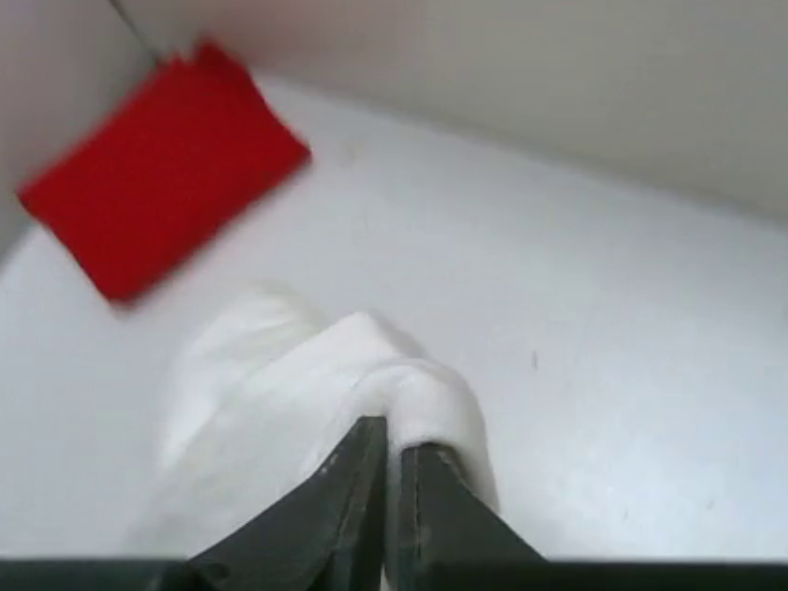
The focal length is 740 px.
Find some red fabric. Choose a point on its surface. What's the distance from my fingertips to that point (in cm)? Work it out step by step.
Where the fingertips would meet: pixel (395, 444), depth ~ 14.9 cm
Red fabric: pixel (194, 145), depth ~ 72.7 cm
Ahead = object depth - fingertip depth = 72.7 - 14.9 = 57.8 cm
Right of the fingertips ~ -22.4 cm
Down from the fingertips ~ -23.2 cm
Straight-line distance = sqrt(ahead**2 + right**2 + down**2) = sqrt(57.8**2 + (-22.4)**2 + (-23.2)**2) = 66.2 cm
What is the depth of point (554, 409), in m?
0.534
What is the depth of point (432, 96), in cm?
60.5
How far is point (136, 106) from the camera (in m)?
0.761
